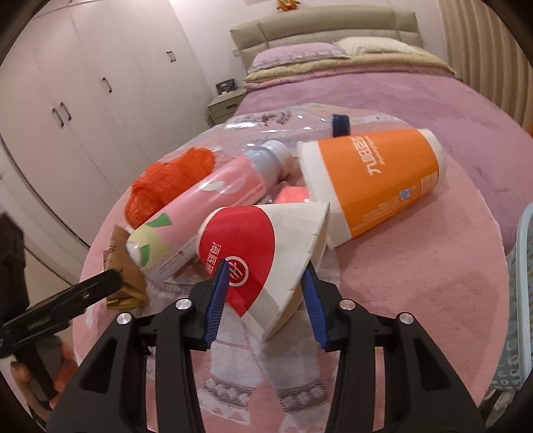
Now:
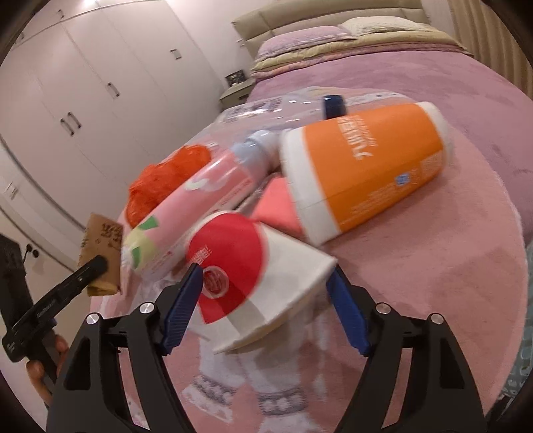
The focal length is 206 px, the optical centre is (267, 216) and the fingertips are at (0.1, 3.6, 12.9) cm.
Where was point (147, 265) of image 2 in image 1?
[155, 265]
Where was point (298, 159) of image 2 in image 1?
[317, 170]
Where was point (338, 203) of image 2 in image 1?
[352, 212]
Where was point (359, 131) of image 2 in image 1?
[370, 150]
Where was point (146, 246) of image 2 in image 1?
[156, 245]
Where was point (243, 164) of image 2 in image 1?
[257, 171]
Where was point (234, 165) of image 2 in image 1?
[249, 170]
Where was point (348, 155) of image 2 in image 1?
[362, 171]
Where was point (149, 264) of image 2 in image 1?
[157, 264]
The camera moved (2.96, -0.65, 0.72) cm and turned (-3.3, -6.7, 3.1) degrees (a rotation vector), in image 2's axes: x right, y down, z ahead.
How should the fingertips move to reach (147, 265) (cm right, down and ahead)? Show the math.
Same point in image 1: (155, 265)
Lens distortion: too large to triangulate
Estimated depth ≈ 14.2 cm
Right of the camera ≈ -9.6 cm
Down from the camera ≈ 3.9 cm
Offset = (right, down, depth) - fingertips = (-9.6, 3.9, 14.2) - (0.1, 3.6, 12.9) = (-9.7, 0.3, 1.3) cm
Between the fingers? no
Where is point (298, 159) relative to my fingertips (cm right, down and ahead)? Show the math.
Same point in image 1: (317, 170)
Lens distortion: small
With the camera's turn undone = (317, 170) rotated by (3.3, 6.7, -3.1) degrees = (341, 152)
Parallax in x = 341 - 298 = 43 px
Pixels from centre = 341 - 267 = 74 px
Depth = (focal length × move right - pixels from centre × move ahead) / parallax = (206 × 2.96 - 74 × 0.72) / 43 = (609.76 - 53.28) / 43 = 556.48 / 43 = 12.9 cm
Right of the camera ≈ 2.1 cm
Down from the camera ≈ -3.8 cm
Offset = (right, down, depth) - fingertips = (2.1, -3.8, 12.9) - (0.1, 3.6, 12.9) = (2.0, -7.4, 0.0) cm
Between the fingers? no
